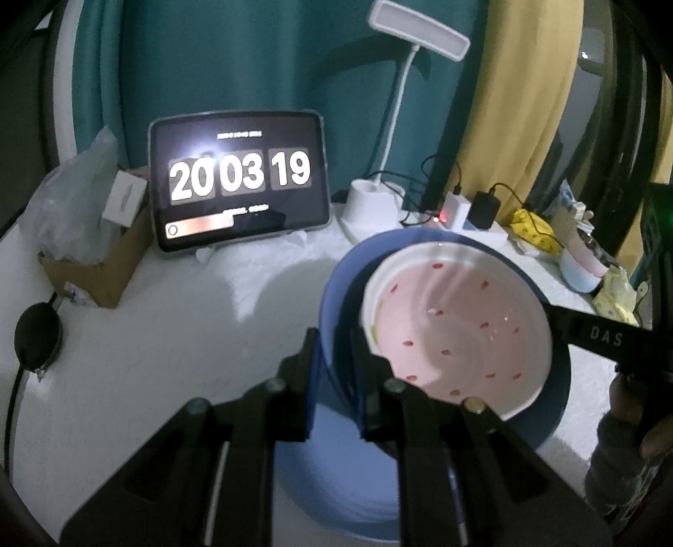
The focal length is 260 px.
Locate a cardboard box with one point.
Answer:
(97, 269)

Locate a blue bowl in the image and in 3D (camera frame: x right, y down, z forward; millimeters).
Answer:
[336,294], at (1, 12, 135)

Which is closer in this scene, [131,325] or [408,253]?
[408,253]

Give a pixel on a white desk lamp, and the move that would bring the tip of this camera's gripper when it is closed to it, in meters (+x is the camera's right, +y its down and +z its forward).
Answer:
(374, 202), offset (0.060, -0.139, 0.246)

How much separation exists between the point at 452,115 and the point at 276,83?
1.053 ft

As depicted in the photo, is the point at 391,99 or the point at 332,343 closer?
the point at 332,343

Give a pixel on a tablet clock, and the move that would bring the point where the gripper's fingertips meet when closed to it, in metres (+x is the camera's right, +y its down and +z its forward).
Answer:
[237, 180], offset (-0.125, -0.152, 0.173)

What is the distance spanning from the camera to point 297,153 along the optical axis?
336mm

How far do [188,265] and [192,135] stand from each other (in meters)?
0.168

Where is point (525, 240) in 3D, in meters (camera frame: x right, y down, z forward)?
(0.426, -0.071, 0.458)

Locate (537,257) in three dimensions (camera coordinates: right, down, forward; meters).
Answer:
(0.449, -0.032, 0.442)

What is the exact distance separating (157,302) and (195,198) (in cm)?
13.6

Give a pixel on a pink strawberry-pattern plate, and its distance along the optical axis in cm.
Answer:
(458,328), 17.0 cm

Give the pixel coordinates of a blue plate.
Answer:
(336, 483)

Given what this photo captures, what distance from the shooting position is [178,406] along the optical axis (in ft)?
0.540

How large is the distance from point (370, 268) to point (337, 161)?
0.296 meters

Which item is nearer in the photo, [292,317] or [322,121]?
[292,317]

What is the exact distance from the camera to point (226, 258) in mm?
308

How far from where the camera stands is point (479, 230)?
436 mm

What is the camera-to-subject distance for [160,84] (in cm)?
24.3

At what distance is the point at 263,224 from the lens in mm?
332

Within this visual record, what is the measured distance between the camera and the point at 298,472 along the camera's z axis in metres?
0.137

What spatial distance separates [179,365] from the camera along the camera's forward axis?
0.193 m
